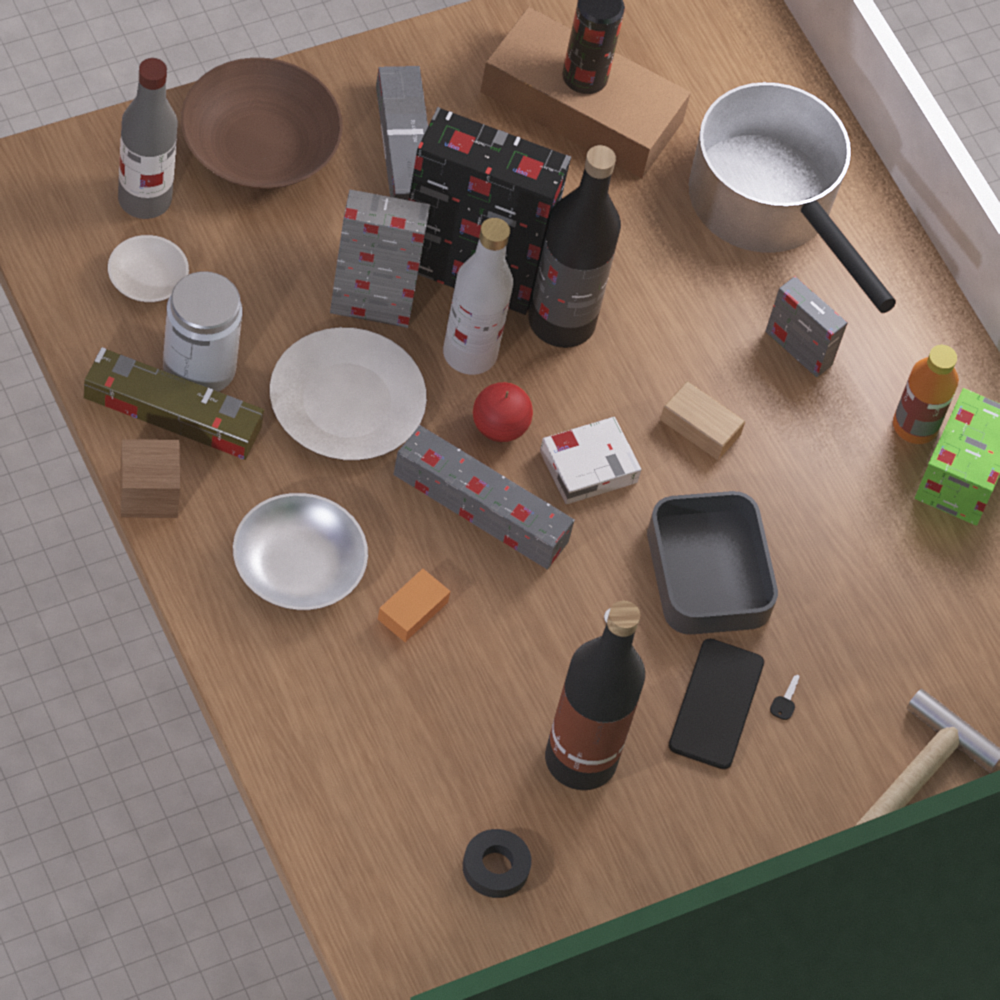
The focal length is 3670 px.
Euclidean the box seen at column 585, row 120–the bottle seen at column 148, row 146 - 0.52 m
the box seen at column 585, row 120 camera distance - 4.15 m
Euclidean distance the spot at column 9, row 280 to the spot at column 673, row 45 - 0.84 m
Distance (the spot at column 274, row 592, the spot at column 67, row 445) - 1.22 m
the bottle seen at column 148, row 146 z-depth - 3.95 m
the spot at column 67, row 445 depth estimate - 4.98 m
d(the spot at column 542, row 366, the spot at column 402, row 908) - 0.68 m
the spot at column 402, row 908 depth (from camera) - 3.67 m
